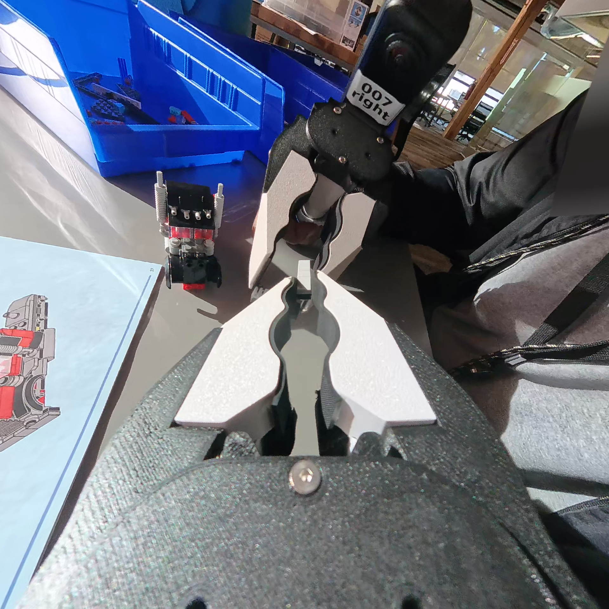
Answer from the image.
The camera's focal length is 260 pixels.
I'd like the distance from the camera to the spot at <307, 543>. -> Roughly 0.042m.
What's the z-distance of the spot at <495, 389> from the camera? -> Roughly 0.252m.
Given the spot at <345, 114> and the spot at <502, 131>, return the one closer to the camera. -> The spot at <345, 114>.
